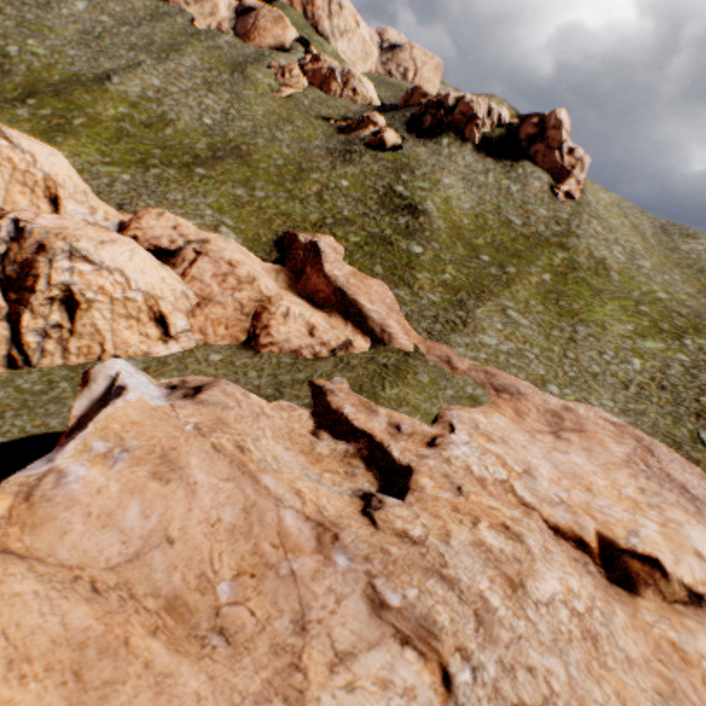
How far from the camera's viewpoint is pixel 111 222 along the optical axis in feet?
139

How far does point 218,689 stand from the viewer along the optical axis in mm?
13448

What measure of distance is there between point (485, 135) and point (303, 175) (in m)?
25.4

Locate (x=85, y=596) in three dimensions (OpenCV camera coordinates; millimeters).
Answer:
(-6868, 6257, 14848)

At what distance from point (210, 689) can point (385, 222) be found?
45.1m

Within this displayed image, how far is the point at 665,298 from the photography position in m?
51.2

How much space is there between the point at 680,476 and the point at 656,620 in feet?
38.1

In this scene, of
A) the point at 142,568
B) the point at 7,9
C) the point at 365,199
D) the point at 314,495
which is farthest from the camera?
the point at 7,9

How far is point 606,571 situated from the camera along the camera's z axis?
2242 cm

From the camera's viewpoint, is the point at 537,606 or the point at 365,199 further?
the point at 365,199

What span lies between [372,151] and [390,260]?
24010 mm

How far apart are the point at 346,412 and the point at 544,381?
15803 millimetres

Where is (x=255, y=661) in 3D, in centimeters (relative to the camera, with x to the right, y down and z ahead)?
(-242, 776, 1431)

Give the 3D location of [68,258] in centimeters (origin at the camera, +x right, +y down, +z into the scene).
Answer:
(-1582, -533, 3164)

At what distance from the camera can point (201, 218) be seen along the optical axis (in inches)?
1891

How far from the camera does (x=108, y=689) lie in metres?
12.9

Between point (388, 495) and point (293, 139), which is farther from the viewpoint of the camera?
point (293, 139)

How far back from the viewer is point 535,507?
78.7ft

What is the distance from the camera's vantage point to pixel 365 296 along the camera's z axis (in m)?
38.9

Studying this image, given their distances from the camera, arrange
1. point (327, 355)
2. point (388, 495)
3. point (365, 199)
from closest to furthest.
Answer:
point (388, 495) < point (327, 355) < point (365, 199)

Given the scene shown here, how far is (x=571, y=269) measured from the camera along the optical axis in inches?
2021

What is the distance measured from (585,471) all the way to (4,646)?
80.4 feet

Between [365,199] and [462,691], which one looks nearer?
[462,691]
